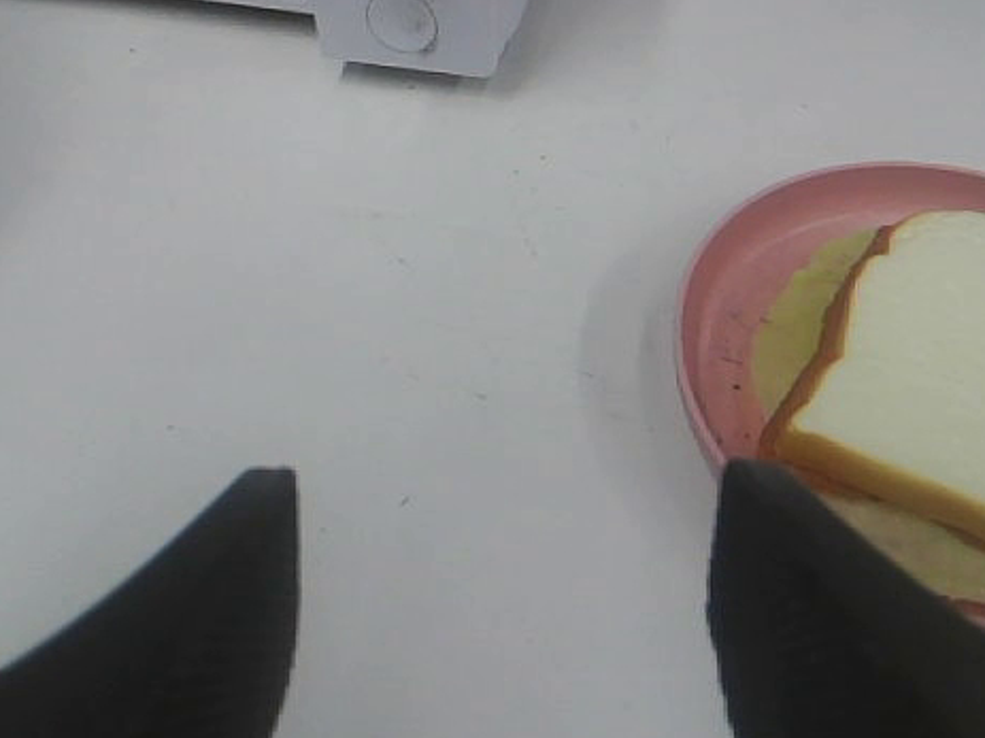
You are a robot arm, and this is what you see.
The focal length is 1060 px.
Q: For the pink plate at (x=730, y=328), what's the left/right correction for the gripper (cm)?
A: Right 10.0 cm.
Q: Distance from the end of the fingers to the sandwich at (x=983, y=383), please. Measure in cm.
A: Roughly 29.8 cm.
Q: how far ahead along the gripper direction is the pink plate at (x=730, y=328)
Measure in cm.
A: Roughly 30.1 cm.
